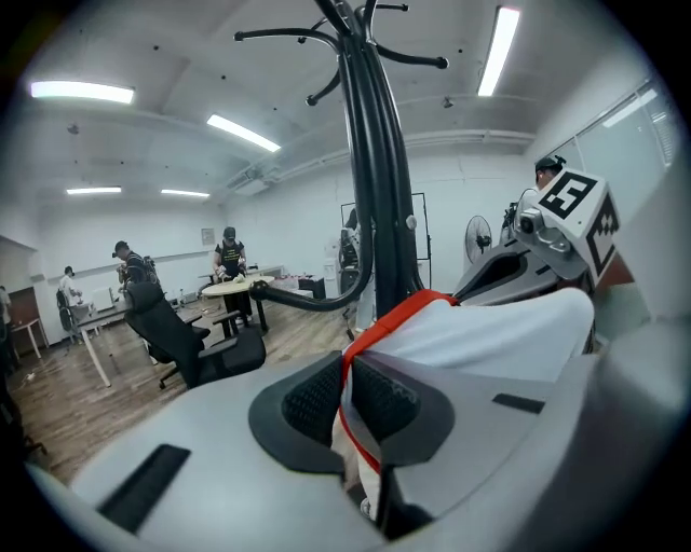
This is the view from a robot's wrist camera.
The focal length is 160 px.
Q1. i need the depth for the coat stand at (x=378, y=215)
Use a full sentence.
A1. The estimated depth of the coat stand at (x=378, y=215) from the camera is 13.3 cm.

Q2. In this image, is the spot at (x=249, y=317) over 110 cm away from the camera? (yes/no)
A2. yes

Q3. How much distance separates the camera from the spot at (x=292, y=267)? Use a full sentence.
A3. The spot at (x=292, y=267) is at a depth of 388.8 cm.

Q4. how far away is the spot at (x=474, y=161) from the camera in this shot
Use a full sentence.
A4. The z-distance from the camera to the spot at (x=474, y=161) is 214.9 cm.

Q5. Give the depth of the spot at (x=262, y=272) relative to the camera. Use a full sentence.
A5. In camera coordinates, the spot at (x=262, y=272) has a depth of 353.4 cm.

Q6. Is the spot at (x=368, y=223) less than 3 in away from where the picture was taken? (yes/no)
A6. no

